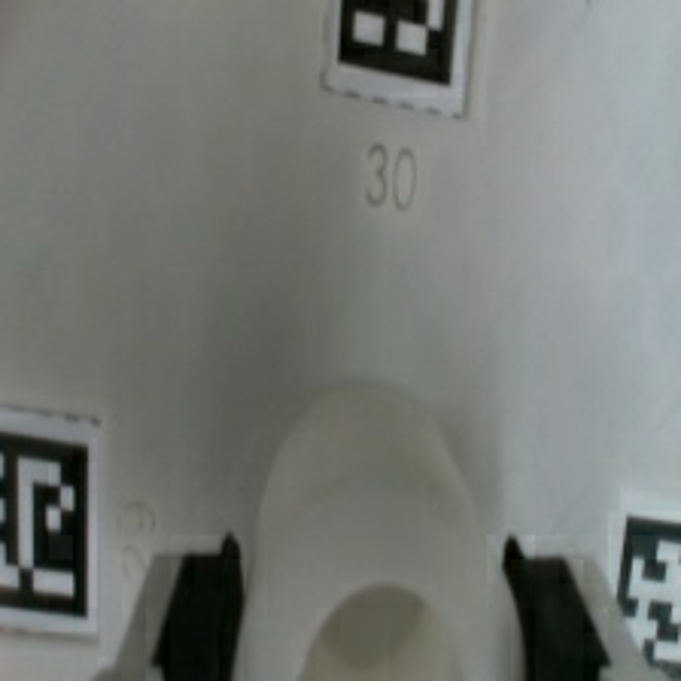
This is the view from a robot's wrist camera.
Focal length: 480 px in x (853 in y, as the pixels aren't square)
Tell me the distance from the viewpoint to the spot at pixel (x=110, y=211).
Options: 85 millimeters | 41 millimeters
85 millimeters
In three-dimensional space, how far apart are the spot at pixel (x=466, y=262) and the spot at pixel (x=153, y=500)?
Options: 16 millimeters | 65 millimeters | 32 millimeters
65 millimeters
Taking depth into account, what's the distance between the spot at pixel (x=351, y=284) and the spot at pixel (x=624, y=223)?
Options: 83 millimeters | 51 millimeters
51 millimeters
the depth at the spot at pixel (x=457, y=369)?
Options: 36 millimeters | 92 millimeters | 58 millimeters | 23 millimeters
92 millimeters
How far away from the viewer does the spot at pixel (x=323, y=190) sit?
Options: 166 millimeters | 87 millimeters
87 millimeters
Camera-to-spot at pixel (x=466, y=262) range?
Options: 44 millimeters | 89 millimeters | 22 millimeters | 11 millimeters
89 millimeters
